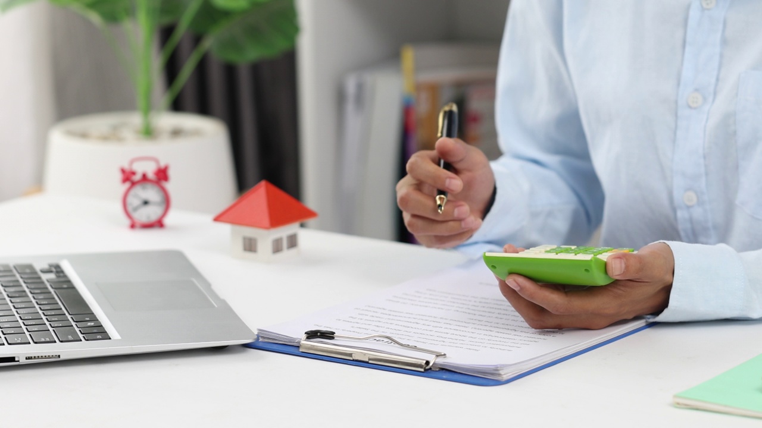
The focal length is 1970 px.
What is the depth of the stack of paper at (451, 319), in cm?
188.0
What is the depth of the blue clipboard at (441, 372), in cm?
181.2
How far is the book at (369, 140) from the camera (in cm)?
324.3
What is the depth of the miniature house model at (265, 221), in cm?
215.9
